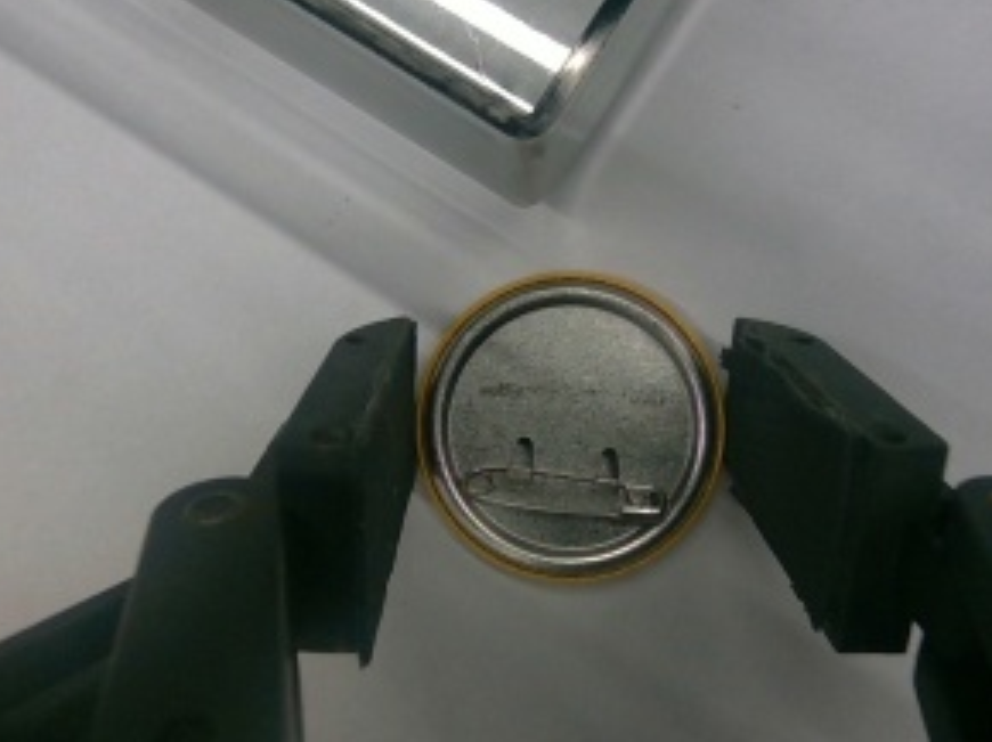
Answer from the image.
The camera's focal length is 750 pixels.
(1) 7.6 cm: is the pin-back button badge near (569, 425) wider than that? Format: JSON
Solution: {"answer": false}
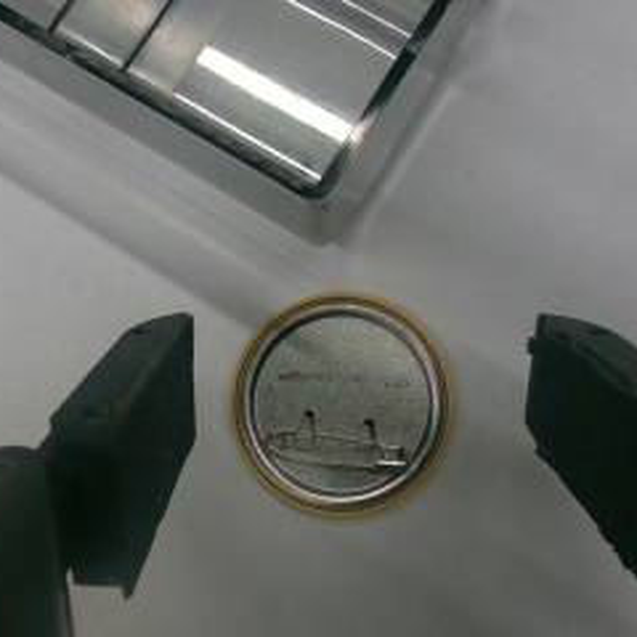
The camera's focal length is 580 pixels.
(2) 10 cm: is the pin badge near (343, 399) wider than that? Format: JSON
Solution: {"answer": false}
